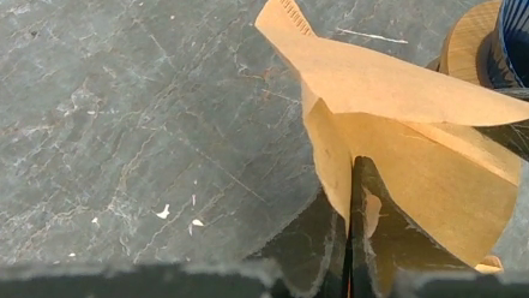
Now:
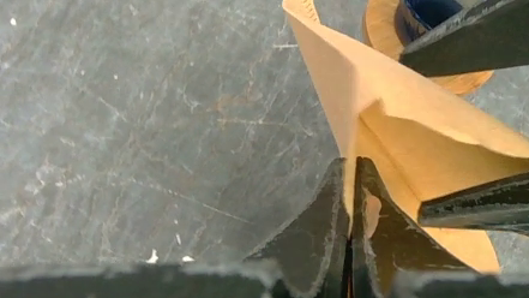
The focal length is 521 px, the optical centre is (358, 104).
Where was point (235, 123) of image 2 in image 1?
[278, 97]
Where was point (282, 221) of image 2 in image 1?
[298, 210]
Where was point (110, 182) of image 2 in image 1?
[141, 124]
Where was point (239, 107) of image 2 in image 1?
[286, 82]
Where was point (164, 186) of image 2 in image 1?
[193, 143]
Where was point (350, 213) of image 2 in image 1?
on the gripper
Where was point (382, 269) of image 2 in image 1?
on the gripper
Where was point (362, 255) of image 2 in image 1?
on the gripper
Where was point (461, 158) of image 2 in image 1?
out of view
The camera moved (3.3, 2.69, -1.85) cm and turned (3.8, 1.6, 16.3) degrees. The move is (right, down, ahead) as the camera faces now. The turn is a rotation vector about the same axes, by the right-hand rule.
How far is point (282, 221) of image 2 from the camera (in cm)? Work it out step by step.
Match in image 1: (298, 210)
Lens distortion: small
Without the rotation = (298, 210) rotated by (-3.8, -1.6, -16.3) degrees = (320, 261)
Disparity in y = 261 − 221 = 40 px
Pixels from centre = 261 − 104 = 157 px
Depth = (focal length × move down − pixels from centre × move ahead) ÷ disparity = (521 × 2.69 − 157 × (-1.85)) ÷ 40 = (1401.49 − (-290.45)) ÷ 40 = 1691.94 ÷ 40 = 42.3 cm
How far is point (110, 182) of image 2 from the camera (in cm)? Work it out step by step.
Match in image 1: (141, 124)
Lens distortion: small
Without the rotation = (141, 124) rotated by (-3.8, -1.6, -16.3) degrees = (142, 222)
Disparity in y = 222 − 182 = 40 px
Pixels from centre = 222 − 104 = 118 px
Depth = (focal length × move down − pixels from centre × move ahead) ÷ disparity = (521 × 2.69 − 118 × (-1.85)) ÷ 40 = (1401.49 − (-218.3)) ÷ 40 = 1619.79 ÷ 40 = 40.5 cm
